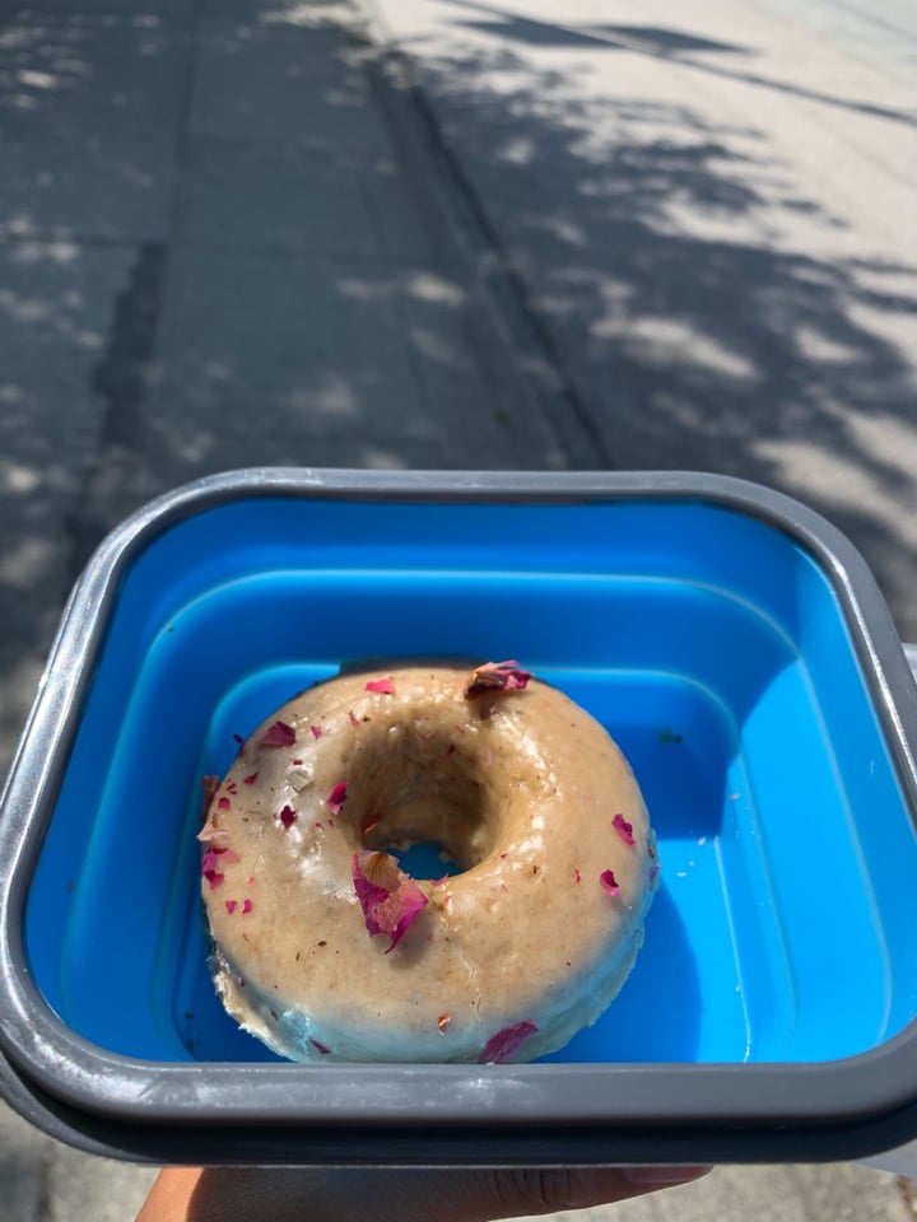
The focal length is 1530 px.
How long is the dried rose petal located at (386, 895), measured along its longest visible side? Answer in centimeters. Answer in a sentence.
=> It measures roughly 1.8 cm.
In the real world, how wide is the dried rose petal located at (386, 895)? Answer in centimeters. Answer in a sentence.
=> It's about 1.1 cm across.
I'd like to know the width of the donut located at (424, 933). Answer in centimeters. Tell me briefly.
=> About 8.9 cm.
